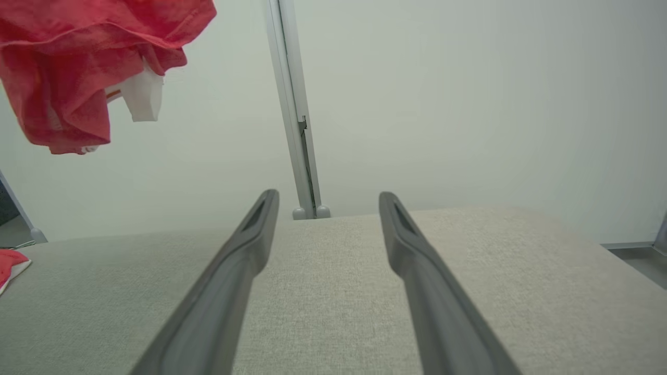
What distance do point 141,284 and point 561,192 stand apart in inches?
36.52

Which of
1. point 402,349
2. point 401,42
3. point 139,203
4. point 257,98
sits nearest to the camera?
point 402,349

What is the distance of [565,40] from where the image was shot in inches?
20.56

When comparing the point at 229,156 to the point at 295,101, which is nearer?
the point at 295,101

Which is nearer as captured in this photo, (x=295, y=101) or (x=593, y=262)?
(x=593, y=262)

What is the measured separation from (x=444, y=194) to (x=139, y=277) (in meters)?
0.670

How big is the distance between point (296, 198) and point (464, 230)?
46.8 cm

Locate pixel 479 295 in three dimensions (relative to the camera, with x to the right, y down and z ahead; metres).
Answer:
(0.147, 0.110, 0.249)

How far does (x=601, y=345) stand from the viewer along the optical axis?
187mm

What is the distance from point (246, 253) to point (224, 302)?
0.016 m

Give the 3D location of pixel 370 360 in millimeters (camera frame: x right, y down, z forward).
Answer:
(31, 142, 201)

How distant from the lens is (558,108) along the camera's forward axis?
0.577 meters

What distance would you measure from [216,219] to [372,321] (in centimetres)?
65.9

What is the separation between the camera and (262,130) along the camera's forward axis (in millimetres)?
652

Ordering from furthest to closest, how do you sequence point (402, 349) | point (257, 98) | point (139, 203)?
point (139, 203), point (257, 98), point (402, 349)

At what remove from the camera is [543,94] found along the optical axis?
1.864 ft

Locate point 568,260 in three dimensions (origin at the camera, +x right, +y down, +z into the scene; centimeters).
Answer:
(27.0, 8.6, 27.8)

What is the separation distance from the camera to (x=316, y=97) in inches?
24.05

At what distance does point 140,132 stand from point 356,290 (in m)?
0.722

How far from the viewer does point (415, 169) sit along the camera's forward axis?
66.4 centimetres

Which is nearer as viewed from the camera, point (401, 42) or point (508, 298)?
point (508, 298)

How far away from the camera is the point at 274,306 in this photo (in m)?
0.260

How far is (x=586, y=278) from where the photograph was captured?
25.1 cm
